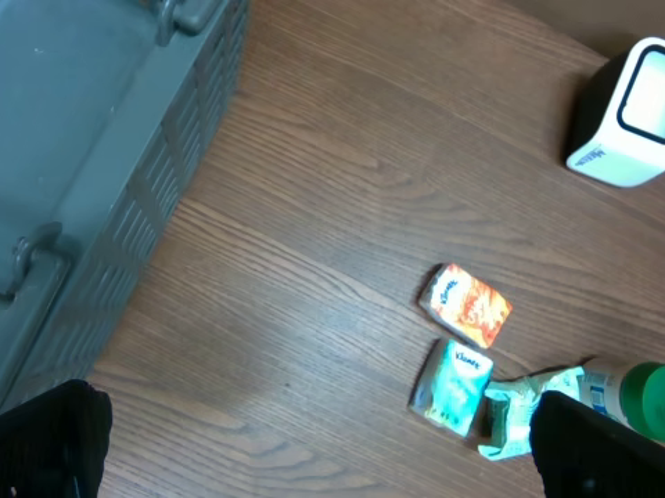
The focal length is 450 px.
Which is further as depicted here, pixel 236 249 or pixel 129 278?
pixel 236 249

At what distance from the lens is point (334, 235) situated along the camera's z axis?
44.3cm

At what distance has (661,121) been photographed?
0.451 metres

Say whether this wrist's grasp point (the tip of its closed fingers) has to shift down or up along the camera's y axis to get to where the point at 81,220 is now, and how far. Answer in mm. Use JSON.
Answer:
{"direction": "up", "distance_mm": 47}

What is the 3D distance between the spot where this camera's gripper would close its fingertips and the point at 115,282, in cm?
25.4

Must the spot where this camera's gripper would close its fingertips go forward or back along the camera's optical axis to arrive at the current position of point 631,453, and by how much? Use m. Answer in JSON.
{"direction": "back", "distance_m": 0.026}

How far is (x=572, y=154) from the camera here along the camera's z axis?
0.486m

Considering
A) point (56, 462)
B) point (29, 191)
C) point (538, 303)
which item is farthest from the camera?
point (538, 303)

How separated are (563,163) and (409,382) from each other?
0.297m

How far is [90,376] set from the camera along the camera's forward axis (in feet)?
1.247

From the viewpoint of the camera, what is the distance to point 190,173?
0.387 metres

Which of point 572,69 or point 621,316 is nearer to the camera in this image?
point 621,316

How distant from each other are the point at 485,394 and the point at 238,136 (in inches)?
13.44

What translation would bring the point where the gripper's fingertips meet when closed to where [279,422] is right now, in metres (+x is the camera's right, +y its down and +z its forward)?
(-0.045, 0.124, 0.310)

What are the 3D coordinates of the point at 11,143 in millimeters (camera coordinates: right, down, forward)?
(-276, -91, 375)

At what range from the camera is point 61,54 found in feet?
1.293

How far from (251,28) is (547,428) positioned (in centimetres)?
47.3

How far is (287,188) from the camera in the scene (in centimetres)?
44.1

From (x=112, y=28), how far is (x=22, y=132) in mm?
125

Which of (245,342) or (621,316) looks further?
(621,316)

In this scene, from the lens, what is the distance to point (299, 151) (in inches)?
17.70

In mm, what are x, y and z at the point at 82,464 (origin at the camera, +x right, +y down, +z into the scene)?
(-50, 43, 88)

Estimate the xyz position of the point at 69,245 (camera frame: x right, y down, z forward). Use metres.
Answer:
(-0.113, -0.001, 0.188)

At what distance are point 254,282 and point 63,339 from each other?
198mm

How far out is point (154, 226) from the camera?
335 mm

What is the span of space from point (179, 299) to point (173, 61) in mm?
243

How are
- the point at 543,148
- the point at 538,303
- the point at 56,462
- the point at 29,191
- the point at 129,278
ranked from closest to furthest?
the point at 56,462 < the point at 129,278 < the point at 29,191 < the point at 538,303 < the point at 543,148
